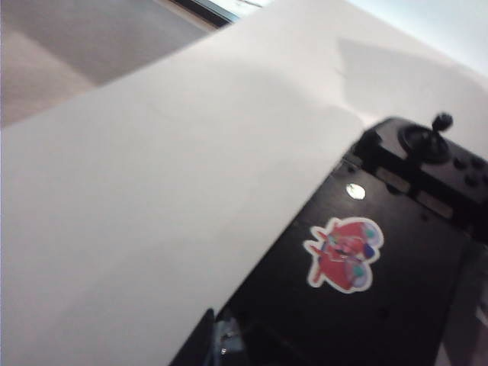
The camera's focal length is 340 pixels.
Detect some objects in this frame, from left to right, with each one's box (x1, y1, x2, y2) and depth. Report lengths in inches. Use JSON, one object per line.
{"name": "red butterfly sticker", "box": [303, 217, 384, 294], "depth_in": 6.3}
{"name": "black joystick controller", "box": [399, 113, 453, 163], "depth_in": 8.1}

